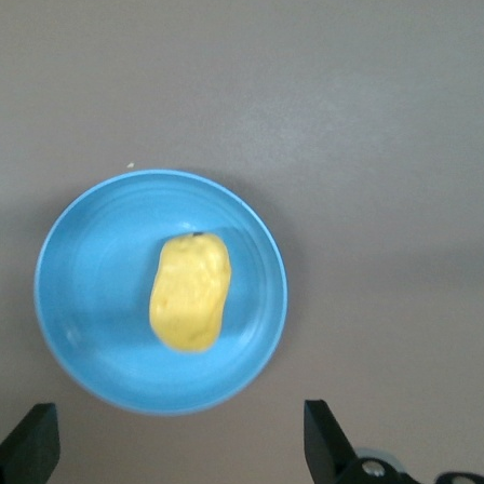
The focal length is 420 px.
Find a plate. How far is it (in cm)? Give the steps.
Position in the image: (96, 266)
Edges: (35, 292), (286, 292)
Span in the image = 286 - 35 = 251 px
Physical span ≈ 20.1 cm
Depth = focal length · physical span / span in the image = 420 · 20.1 / 251 = 33.6 cm
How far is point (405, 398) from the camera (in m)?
0.364
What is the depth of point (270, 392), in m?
0.367
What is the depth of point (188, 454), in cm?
38.0
